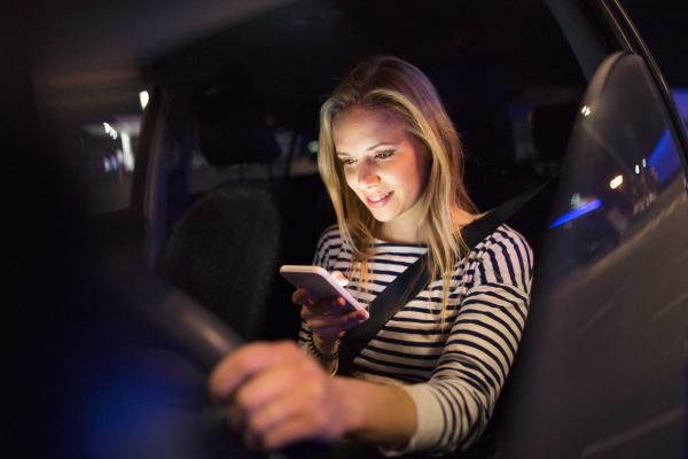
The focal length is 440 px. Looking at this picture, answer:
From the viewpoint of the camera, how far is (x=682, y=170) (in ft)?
3.31

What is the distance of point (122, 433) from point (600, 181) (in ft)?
2.88

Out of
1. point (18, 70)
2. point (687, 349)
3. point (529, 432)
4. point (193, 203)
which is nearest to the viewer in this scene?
point (18, 70)

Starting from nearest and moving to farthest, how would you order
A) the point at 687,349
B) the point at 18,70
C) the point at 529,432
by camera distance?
1. the point at 18,70
2. the point at 529,432
3. the point at 687,349

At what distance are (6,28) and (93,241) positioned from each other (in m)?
0.29

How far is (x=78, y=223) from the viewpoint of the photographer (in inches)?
21.0

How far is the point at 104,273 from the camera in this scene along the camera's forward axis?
0.59 meters

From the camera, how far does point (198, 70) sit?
1405 millimetres

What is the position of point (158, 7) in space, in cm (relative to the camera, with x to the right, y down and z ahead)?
(-41, -49, 97)

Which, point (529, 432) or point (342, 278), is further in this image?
point (342, 278)

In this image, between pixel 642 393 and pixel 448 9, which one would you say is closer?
pixel 642 393

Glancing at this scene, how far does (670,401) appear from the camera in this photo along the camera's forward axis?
809 millimetres

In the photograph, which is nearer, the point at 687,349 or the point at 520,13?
the point at 687,349

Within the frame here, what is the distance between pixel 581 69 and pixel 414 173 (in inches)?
22.2

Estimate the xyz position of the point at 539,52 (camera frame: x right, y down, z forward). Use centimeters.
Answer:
(58, -53, 132)

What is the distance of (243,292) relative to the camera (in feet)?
4.38

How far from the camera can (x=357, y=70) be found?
1.17m

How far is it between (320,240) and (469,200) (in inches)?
18.8

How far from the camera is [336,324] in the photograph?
928 millimetres

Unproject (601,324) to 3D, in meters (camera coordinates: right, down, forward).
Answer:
(0.46, 0.17, 0.79)

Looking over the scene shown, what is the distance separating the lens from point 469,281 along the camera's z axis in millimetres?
1020

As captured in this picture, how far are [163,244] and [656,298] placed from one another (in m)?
1.15

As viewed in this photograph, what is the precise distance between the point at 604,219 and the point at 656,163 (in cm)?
23
